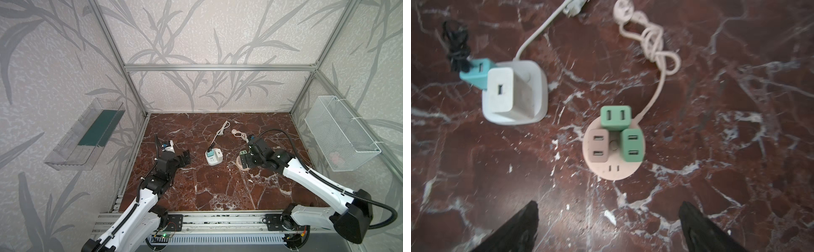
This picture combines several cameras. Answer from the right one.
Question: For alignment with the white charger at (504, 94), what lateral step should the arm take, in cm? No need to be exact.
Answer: left: 13

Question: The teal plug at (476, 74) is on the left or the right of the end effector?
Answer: left

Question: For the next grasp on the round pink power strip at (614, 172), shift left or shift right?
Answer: right

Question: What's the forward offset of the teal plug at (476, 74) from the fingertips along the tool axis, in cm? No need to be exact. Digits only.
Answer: 14

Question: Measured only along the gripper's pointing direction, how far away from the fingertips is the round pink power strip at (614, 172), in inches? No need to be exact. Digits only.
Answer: 4

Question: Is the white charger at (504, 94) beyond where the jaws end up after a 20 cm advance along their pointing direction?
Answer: no

